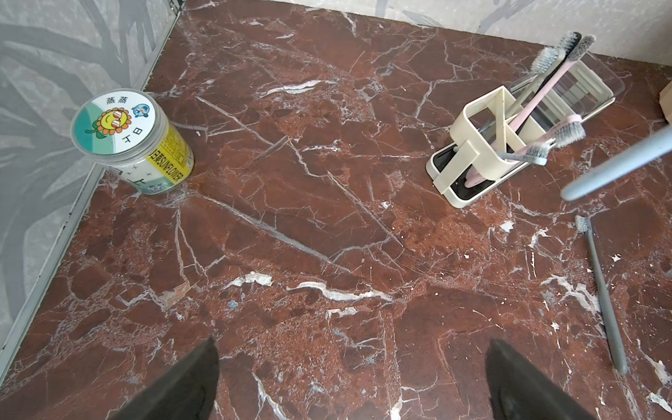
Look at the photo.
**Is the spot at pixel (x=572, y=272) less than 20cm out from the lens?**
no

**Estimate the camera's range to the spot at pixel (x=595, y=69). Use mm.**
482mm

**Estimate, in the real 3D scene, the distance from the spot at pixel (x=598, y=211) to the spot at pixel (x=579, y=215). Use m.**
0.041m

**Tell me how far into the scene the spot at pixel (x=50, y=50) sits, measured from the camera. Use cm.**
34.3cm

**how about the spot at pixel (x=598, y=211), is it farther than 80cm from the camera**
no

